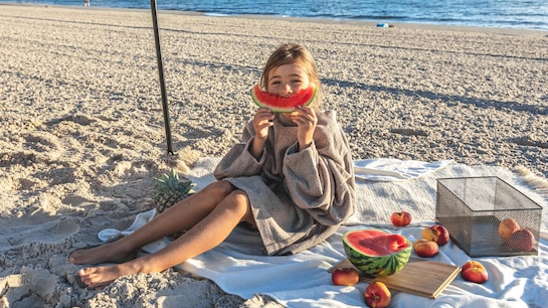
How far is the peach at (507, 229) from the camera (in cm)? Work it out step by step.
Edge pixels: (498, 228), (520, 228)
Real size: about 13.4 cm
Size in the image = 520 - 498 = 22 px
Focal length: about 560 px
Depth = focal length * real size / size in the image = 560 * 13.4 / 22 = 341.1 cm
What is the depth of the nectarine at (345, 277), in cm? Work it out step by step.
Edge pixels: (331, 277), (359, 277)
Real size: about 15.3 cm
Size in the image = 359 - 331 = 28 px
Depth = focal length * real size / size in the image = 560 * 15.3 / 28 = 306.0 cm
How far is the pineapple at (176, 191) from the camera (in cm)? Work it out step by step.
Edge pixels: (155, 208), (194, 184)
Real size: about 30.7 cm
Size in the image = sqrt((194 - 155)^2 + (208 - 184)^2) = 46 px
Depth = focal length * real size / size in the image = 560 * 30.7 / 46 = 373.7 cm
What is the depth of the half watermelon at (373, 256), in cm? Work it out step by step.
Edge pixels: (343, 248), (412, 248)
Real size: about 37.6 cm
Size in the image = 412 - 343 = 69 px
Depth = focal length * real size / size in the image = 560 * 37.6 / 69 = 305.2 cm
